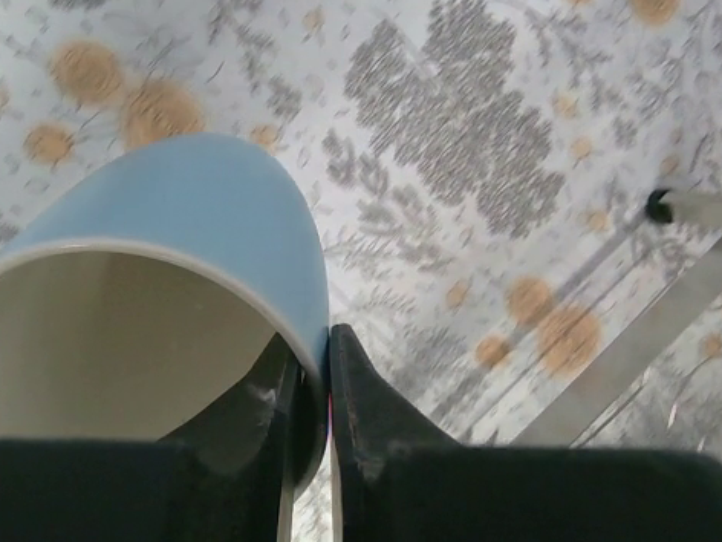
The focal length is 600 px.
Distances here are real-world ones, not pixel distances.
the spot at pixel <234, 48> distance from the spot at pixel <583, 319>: 11 in
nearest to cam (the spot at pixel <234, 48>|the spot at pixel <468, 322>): The spot at pixel <234, 48>
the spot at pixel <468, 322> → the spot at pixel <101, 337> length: 10 in
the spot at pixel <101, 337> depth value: 6 in
